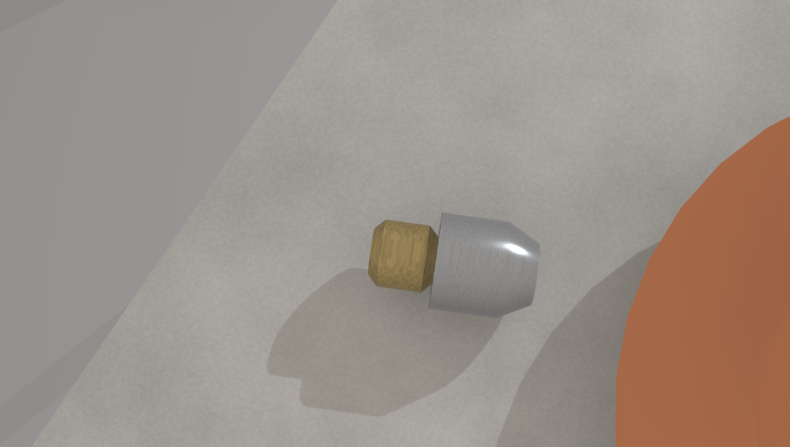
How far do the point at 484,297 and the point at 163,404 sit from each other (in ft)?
0.24

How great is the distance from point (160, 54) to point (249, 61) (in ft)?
0.13

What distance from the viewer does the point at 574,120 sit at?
0.30m

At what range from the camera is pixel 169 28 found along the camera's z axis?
60.8cm

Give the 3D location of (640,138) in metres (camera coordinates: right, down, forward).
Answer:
(0.056, -0.019, 0.303)

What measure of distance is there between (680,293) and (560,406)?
37 mm

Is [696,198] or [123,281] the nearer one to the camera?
[696,198]

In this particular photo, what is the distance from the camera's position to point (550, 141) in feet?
0.99

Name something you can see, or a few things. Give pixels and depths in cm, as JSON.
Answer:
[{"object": "plug", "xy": [458, 264], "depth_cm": 27.6}]

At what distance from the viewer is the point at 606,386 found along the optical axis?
0.959ft

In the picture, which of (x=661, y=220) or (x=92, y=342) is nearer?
(x=661, y=220)

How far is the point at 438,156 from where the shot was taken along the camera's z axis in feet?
0.99

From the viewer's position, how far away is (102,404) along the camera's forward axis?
0.29 metres

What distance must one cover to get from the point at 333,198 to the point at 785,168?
0.10 metres

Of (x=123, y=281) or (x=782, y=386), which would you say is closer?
(x=782, y=386)

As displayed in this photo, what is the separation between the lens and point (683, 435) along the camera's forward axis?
277mm

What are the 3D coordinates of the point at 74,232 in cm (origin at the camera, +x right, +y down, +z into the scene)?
(-14.2, 0.4, 58.9)

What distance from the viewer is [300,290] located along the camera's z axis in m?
0.30
